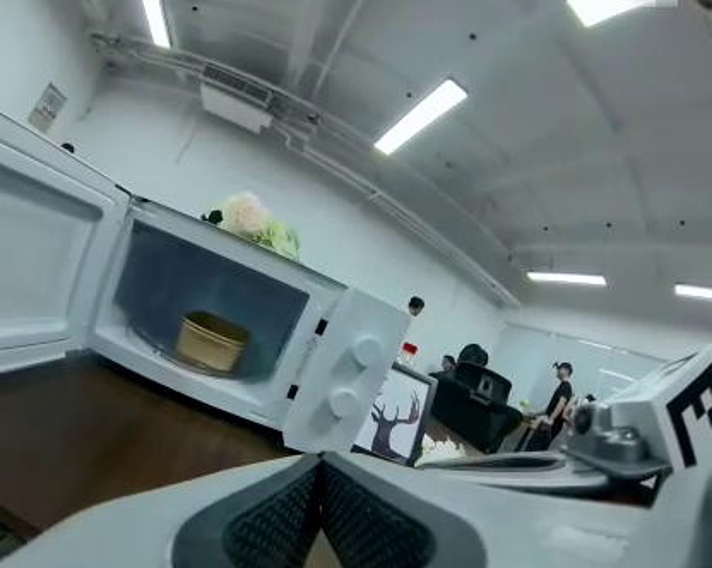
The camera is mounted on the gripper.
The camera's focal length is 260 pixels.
Along the camera's viewing axis, how much farther is point (x=216, y=103) than point (x=108, y=254)? Measure in meters. Leave out the unit. -> 2.51
What distance is there between point (x=154, y=173) and point (x=108, y=254)? Measure in meters. Leave out the unit. -> 3.70
Give the depth of point (x=403, y=149) relative to the camera. Measure in meters. Leave out the unit. -> 3.69
Quick one: depth of point (x=154, y=173)? Measure in meters. Leave out the unit. -> 2.77
